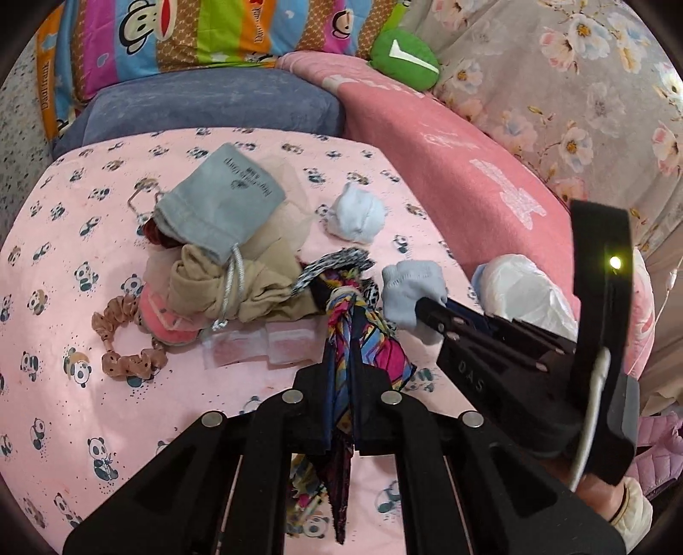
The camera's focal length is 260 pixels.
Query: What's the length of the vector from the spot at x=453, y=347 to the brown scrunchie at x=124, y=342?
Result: roughly 9.3 inches
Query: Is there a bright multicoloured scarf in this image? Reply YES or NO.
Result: YES.
